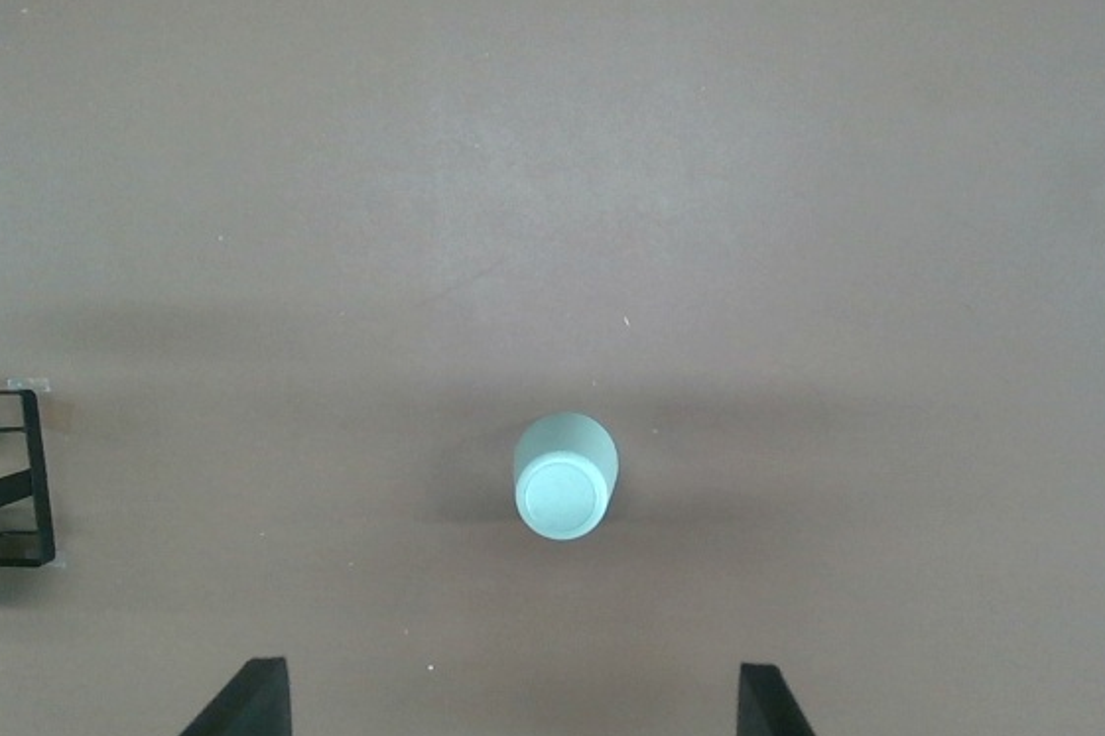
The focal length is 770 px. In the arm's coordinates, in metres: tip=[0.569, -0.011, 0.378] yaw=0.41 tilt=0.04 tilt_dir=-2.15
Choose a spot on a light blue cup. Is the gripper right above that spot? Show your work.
Light blue cup: at (564, 451)
Going straight down, the gripper lands at: (567, 420)
Offset right in the image: about 0.000 m
Offset up in the image: about -0.010 m
Image right, in the arm's axes = (cos(yaw), sin(yaw)) = (cos(0.41), sin(0.41)) = (0.917, 0.399)
Image up, in the arm's axes = (-sin(yaw), cos(yaw)) = (-0.399, 0.917)
Move = offset right * image right + offset up * image up = 0.000 * (0.917, 0.399) + (-0.010) * (-0.399, 0.917) = (0.004, -0.009) m
New position = tip + move = (0.569, -0.011) + (0.004, -0.009) = (0.573, -0.020) m
Distance to move = sqrt(0.004^2 + (-0.009)^2) = 0.010 m
Lined up (within 0.02 m)? 0.010 < 0.02, so yes
